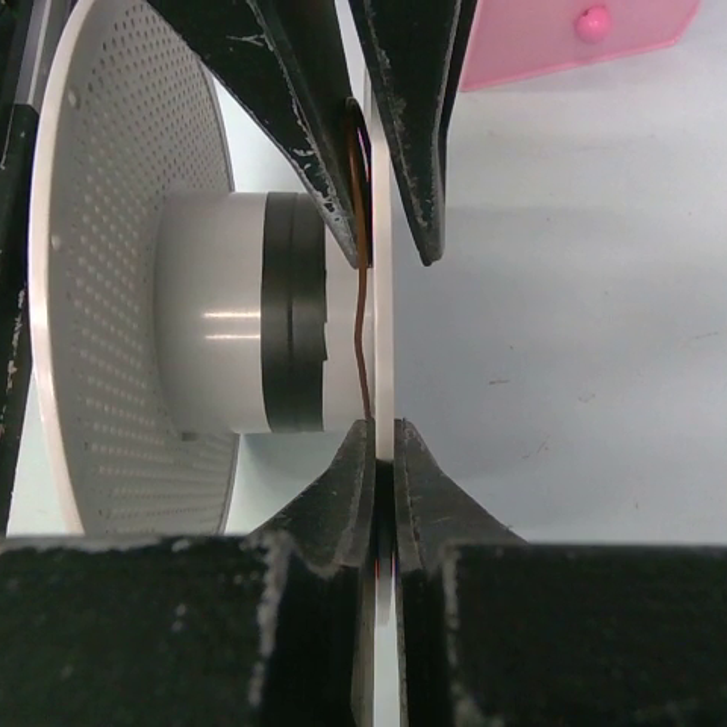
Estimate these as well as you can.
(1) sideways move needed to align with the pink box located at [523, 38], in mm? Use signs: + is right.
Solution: +77
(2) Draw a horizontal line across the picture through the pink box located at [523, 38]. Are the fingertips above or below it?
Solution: Below.
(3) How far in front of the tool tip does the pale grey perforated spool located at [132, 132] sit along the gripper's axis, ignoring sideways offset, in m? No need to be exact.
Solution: 0.05
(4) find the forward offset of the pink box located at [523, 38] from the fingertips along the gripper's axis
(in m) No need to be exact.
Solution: 0.27
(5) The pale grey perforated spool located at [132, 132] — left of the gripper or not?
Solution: Yes.
